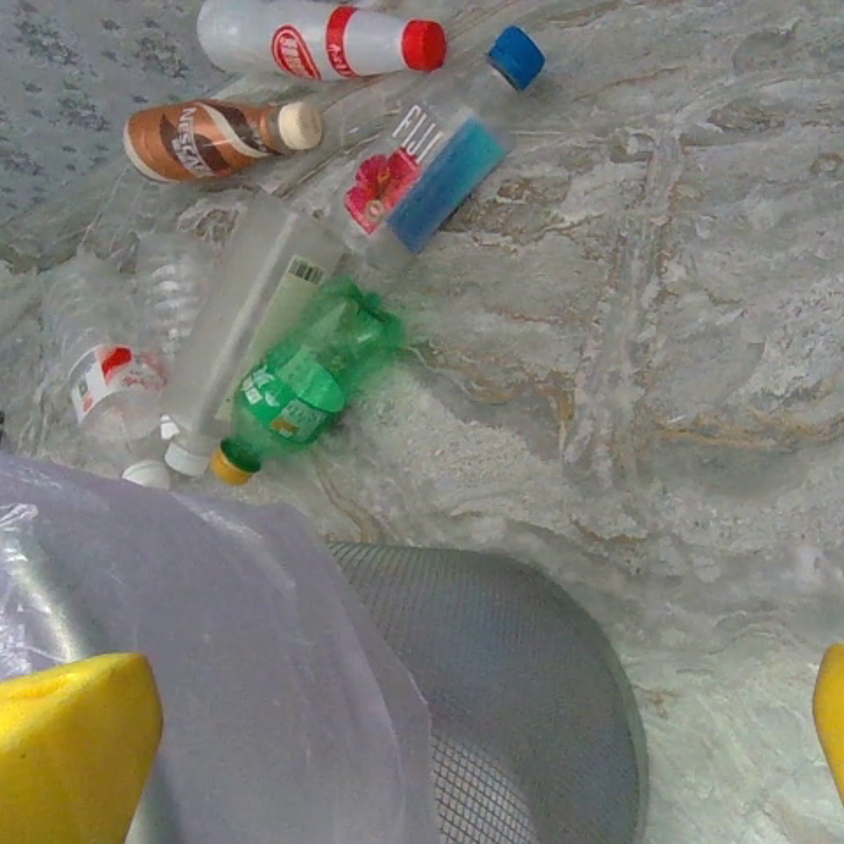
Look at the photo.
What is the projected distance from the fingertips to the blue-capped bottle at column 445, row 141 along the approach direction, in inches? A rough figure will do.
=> About 14 in.
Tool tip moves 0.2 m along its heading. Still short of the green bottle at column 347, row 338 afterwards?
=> Yes.
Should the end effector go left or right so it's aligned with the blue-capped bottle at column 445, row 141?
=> Left.
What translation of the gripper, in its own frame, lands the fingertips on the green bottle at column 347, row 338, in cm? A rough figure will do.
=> Left: 8 cm, down: 6 cm, forward: 33 cm.
